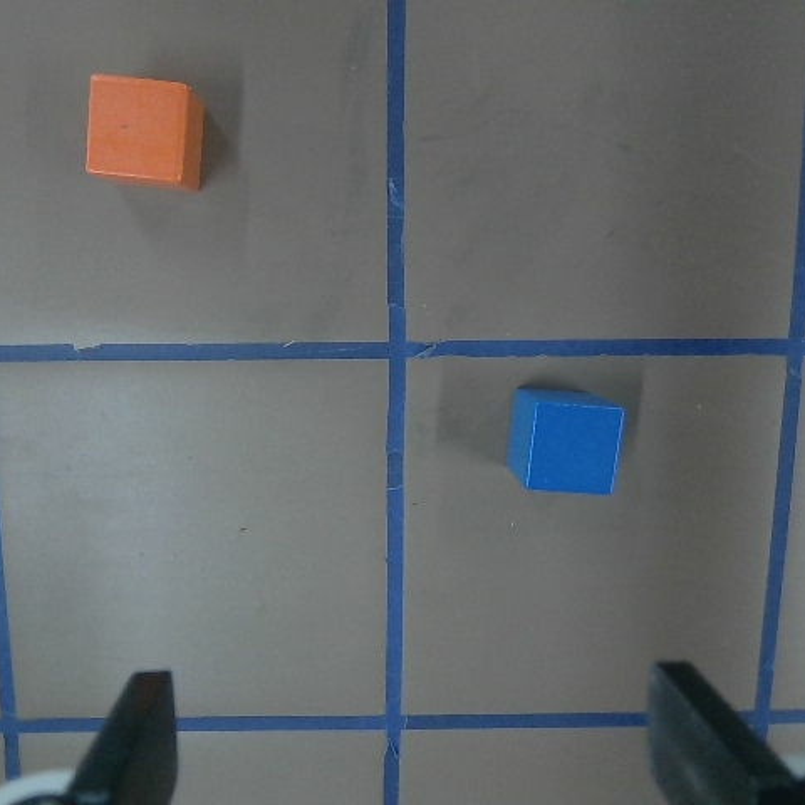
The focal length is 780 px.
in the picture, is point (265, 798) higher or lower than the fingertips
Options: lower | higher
lower
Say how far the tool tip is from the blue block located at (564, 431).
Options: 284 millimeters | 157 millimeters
284 millimeters
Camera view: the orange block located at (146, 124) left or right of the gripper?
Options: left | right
left
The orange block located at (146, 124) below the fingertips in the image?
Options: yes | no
no
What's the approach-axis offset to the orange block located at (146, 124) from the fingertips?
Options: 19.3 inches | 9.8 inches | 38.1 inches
9.8 inches
